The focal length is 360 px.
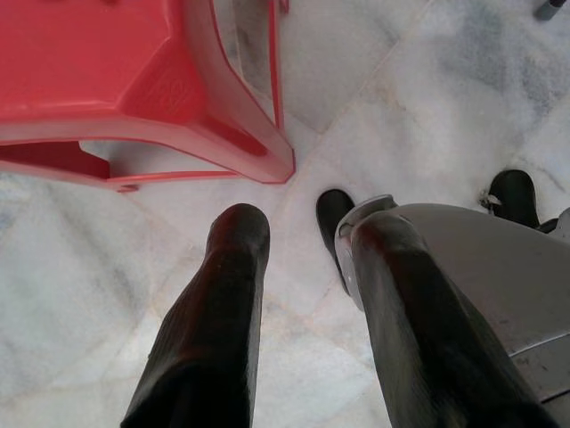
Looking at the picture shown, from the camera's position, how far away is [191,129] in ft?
0.795

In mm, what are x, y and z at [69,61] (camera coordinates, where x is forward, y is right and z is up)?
(197, -119, 84)

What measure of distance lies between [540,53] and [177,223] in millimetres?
674

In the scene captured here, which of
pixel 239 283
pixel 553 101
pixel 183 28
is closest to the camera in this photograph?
pixel 239 283

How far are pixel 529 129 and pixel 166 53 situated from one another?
62.5 cm

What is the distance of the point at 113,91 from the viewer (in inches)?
7.74

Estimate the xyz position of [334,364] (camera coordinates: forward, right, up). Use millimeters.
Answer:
(658, 88, -272)

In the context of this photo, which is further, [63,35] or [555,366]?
[63,35]

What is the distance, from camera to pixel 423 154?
0.614 meters

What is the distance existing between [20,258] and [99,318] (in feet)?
0.615

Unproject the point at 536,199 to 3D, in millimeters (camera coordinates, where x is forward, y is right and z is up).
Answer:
(613, 429, 27)

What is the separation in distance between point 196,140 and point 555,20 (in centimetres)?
64.3

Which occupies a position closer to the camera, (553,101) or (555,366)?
(555,366)

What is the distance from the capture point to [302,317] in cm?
65.3

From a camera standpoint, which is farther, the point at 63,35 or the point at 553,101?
the point at 553,101

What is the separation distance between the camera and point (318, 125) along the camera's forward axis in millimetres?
619

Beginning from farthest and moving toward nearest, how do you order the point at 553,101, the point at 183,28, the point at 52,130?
the point at 553,101 > the point at 52,130 > the point at 183,28

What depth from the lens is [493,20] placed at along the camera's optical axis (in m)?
0.585

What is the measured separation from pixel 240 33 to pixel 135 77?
1.565 feet

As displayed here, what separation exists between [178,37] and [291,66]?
0.446 meters

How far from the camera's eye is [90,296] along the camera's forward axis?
67.9 cm

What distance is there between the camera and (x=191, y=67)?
0.213 metres

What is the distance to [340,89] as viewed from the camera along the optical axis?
2.005ft
